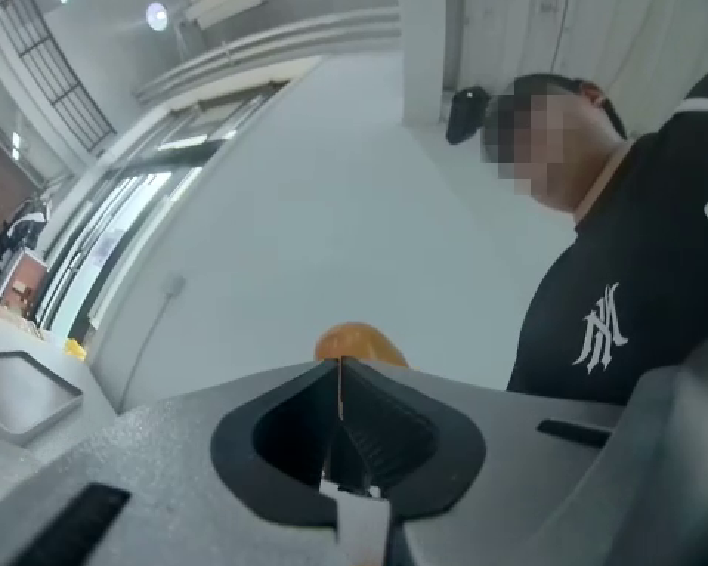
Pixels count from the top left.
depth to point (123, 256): 1.337 meters
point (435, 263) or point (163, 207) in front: Point (435, 263)
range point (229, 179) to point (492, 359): 1.411 meters
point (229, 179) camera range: 1.042 meters
